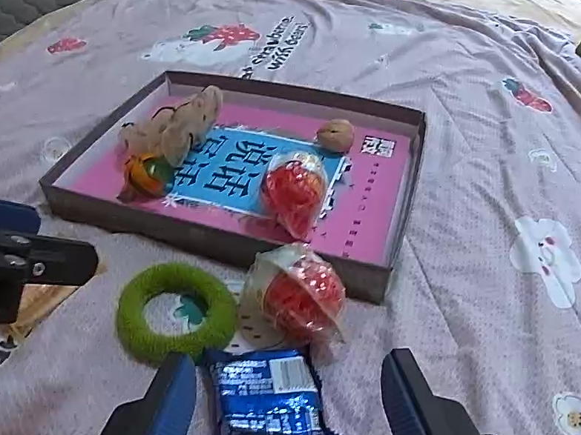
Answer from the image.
<question>If I crop a thin strip at a time from the left side, which of the beige plush toy or the blue snack packet at pixel 269,404 stays in the picture longer?</question>
<answer>the blue snack packet</answer>
<question>If the beige plush toy rolls and bumps the blue snack packet at pixel 269,404, does the blue snack packet at pixel 269,404 get pushed right or left as the camera sees it?</question>
<answer>right</answer>
<question>Suppose a sound pulse were emitted from the camera. Which would it hit later, the blue snack packet at pixel 269,404 or the walnut?</question>
<answer>the walnut</answer>
<question>A list sorted from nearest to farthest from the camera puts the walnut before the blue snack packet at pixel 269,404. Is that order correct or wrong?</question>
<answer>wrong</answer>
<question>Which has less clearance from the photo's top edge, the blue snack packet at pixel 269,404 or the red netted packet at pixel 291,186?</question>
<answer>the red netted packet</answer>
